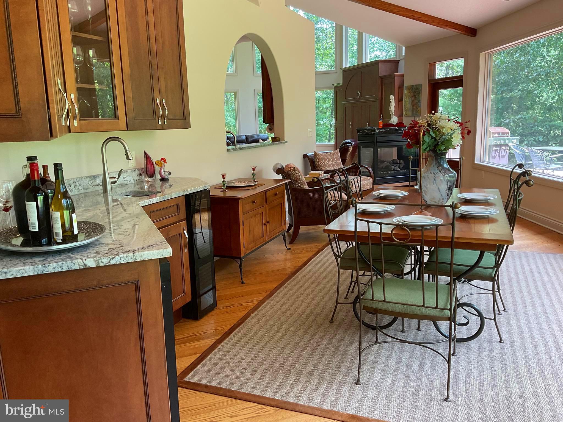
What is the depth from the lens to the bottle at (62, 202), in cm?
176.1
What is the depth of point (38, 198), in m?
1.669
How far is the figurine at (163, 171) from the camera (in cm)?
376.2
